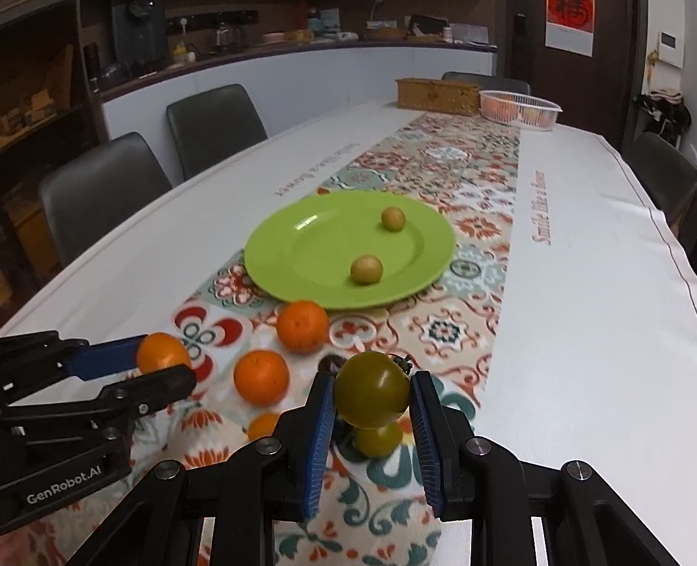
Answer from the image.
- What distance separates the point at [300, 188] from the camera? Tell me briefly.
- 51.5 centimeters from the camera.
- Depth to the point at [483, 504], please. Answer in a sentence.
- The depth is 5.4 centimeters.
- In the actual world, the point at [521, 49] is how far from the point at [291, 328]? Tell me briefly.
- Somewhere around 238.9 centimeters.
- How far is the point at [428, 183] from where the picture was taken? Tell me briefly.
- About 49.7 centimeters from the camera.
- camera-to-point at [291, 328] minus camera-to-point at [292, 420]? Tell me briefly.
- Roughly 15.7 centimeters farther from the camera.
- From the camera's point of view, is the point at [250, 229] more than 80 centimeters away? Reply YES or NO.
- NO
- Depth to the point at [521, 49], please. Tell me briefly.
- About 164.1 centimeters from the camera.
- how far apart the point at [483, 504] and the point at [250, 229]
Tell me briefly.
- roughly 41.5 centimeters
